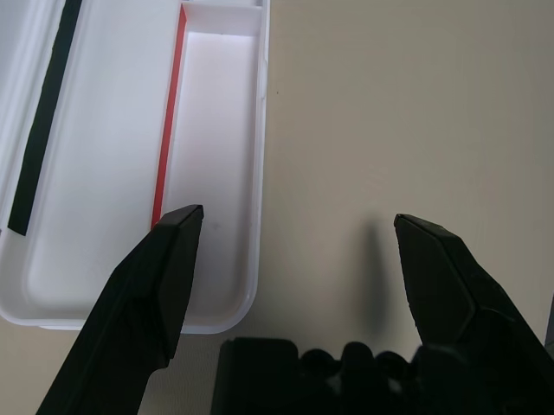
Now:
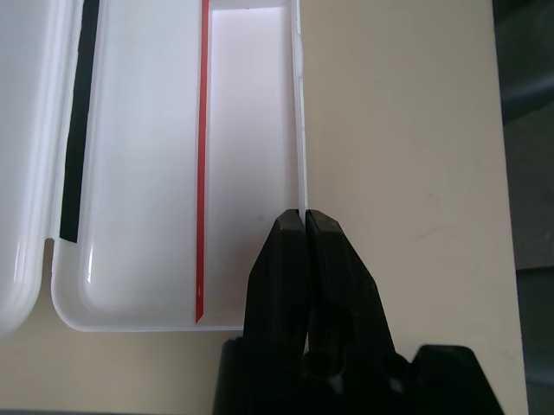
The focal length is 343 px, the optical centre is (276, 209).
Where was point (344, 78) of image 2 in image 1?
[426, 199]
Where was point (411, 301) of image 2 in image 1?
out of view
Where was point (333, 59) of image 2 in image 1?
[423, 176]
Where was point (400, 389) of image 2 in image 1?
on the gripper
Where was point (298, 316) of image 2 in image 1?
on the gripper
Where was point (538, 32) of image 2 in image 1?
out of view
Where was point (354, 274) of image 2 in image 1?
on the gripper
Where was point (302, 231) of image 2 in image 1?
on the gripper
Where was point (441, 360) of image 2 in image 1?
on the gripper
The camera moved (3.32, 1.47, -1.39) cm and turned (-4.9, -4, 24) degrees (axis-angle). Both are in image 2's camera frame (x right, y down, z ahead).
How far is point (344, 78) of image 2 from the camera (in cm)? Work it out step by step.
In image 1: (426, 199)
Lens distortion: small
Corrected for the turn = (426, 199) rotated by (4.9, 4, -24) degrees = (433, 101)
Disparity in x = 433 - 344 = 89 px
Pixels from centre = 433 - 276 = 157 px
Depth = (focal length * move right - pixels from centre * move ahead) / disparity = (343 * 3.32 - 157 * (-1.39)) / 89 = (1138.76 - (-218.23)) / 89 = 1356.99 / 89 = 15.2 cm
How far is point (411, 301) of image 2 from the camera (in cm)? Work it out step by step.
In image 1: out of view, so can't triangulate
Depth by eye ~ 12.9 cm
